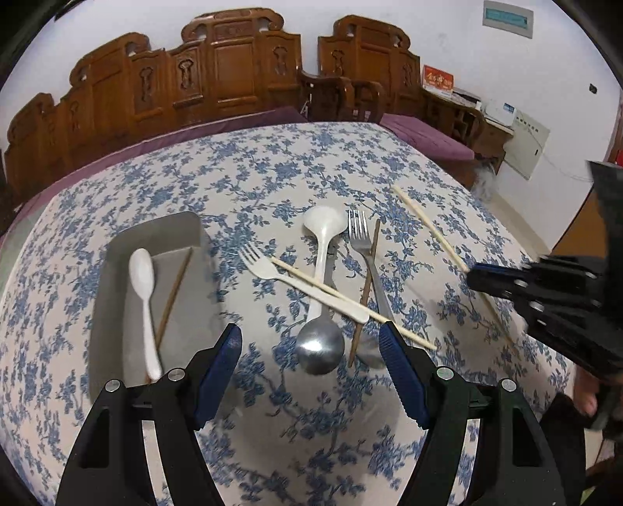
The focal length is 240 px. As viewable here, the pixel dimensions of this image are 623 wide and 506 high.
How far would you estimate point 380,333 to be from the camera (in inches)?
4.58

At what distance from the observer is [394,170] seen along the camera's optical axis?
0.436 metres

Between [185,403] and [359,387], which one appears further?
[359,387]

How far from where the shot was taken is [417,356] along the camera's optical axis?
0.085 metres

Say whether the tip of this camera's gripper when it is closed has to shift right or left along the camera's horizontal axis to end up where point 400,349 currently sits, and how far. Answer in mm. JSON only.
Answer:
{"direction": "right", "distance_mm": 38}

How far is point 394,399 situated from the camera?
176mm

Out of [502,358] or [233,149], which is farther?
[233,149]

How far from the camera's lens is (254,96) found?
3.185ft

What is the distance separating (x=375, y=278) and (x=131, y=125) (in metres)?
1.351

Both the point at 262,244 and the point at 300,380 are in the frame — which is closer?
the point at 300,380

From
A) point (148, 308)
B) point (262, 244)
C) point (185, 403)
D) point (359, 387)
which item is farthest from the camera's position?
point (262, 244)

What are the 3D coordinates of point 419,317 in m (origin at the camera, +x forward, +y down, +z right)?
(0.230, 0.055, 0.113)

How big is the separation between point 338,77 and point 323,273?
0.752 m

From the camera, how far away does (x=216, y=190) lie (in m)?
0.358

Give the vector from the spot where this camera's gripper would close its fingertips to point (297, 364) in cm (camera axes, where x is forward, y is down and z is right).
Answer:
(6.5, 5.2, -1.1)

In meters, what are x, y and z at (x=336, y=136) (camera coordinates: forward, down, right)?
(0.537, -0.322, 0.064)

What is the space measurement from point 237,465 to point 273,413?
0.057m

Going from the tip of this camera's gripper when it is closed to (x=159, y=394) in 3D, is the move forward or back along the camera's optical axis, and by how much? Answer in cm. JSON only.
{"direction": "back", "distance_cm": 7.2}

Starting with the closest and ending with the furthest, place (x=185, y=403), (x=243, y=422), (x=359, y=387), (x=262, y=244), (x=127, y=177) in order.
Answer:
(x=185, y=403), (x=243, y=422), (x=359, y=387), (x=262, y=244), (x=127, y=177)

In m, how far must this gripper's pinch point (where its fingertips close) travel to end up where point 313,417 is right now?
0.095

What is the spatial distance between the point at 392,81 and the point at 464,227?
132.9 cm

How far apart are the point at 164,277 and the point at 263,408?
181 millimetres

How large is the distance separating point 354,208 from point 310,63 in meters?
1.220

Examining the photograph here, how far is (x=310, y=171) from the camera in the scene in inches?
16.01

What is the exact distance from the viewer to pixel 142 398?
61 mm

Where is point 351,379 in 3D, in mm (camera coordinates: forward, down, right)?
(188, 99, 35)

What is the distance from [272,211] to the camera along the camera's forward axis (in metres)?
0.325
